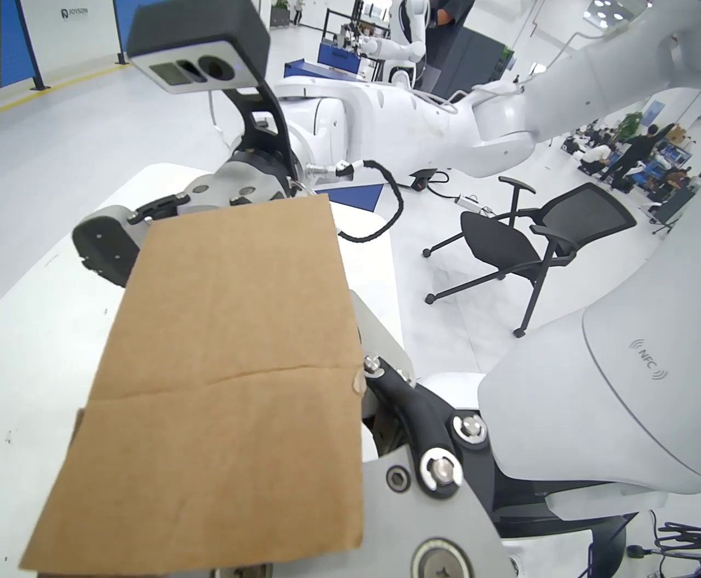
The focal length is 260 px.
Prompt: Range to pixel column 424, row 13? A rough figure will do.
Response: Pixel column 424, row 13 lies at roughly 1.6 meters from the camera.

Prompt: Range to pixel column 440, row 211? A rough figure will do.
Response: Pixel column 440, row 211 lies at roughly 2.4 meters from the camera.

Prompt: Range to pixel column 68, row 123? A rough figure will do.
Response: Pixel column 68, row 123 lies at roughly 1.9 meters from the camera.

